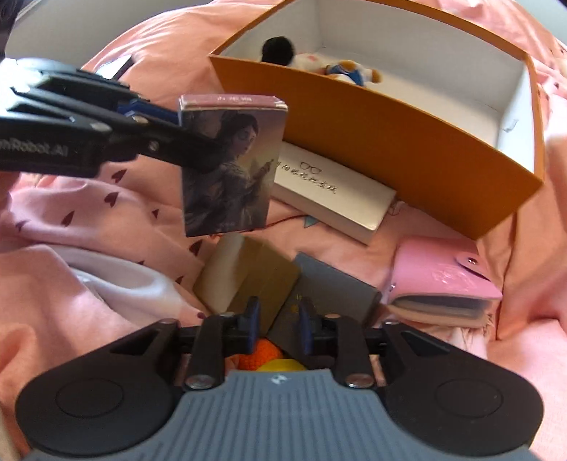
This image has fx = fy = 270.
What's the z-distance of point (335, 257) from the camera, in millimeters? around 211 mm
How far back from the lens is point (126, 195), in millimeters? around 180 mm
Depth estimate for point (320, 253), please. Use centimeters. around 21.4 cm
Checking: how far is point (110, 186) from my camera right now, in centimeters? around 17.3 cm
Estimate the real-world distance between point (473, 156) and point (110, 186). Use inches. around 9.5 in
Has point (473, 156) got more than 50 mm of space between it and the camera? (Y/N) Y
